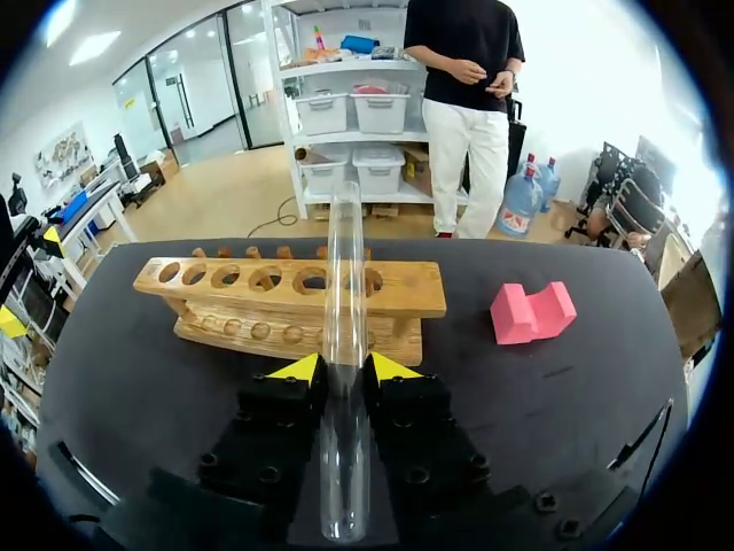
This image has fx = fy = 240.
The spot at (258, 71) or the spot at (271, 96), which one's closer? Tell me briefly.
Closer: the spot at (258, 71)
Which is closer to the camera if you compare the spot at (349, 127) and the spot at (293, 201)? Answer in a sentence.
It's the spot at (349, 127).
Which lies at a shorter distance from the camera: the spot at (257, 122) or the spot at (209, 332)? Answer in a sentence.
The spot at (209, 332) sits closer.
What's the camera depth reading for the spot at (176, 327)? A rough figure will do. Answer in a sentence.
The spot at (176, 327) sits about 0.2 m away.
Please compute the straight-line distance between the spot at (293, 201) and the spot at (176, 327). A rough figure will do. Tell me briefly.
Somewhere around 1.7 m.
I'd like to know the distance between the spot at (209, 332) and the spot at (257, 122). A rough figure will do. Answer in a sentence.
I'd say 3.5 m.
